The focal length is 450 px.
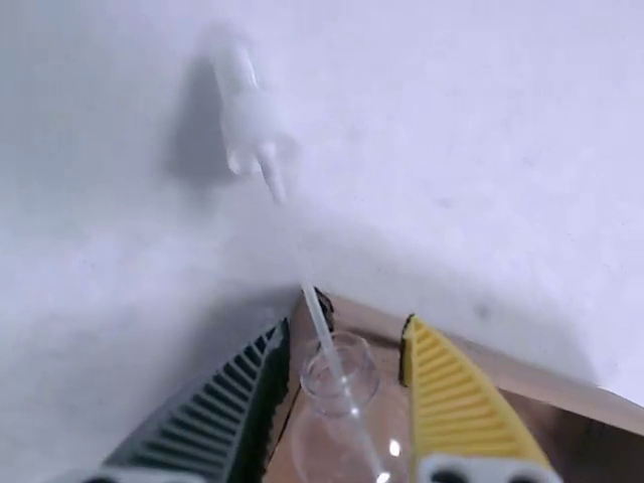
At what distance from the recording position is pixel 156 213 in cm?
17.5

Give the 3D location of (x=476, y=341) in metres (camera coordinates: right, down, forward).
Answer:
(0.070, 0.045, 0.209)

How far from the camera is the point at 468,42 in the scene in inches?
7.72

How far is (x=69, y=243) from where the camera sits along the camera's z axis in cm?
17.0

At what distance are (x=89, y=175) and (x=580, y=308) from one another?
0.223 metres

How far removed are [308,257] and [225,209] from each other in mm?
39

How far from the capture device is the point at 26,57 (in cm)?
16.1

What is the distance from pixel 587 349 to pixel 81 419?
0.227 meters

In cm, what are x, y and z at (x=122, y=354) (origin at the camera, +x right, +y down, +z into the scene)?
(-7.8, 4.3, 17.8)

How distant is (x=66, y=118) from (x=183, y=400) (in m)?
0.124

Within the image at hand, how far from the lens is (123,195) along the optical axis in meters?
0.172

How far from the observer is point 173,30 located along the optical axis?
0.560ft

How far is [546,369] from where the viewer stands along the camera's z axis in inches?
8.57

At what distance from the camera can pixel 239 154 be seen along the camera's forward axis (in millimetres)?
175

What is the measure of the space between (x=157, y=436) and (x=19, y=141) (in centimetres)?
13.2

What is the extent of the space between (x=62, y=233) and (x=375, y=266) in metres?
0.123

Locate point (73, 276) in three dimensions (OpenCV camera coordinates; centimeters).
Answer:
(-9.3, 1.2, 17.1)

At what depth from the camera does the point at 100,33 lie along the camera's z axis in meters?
0.165
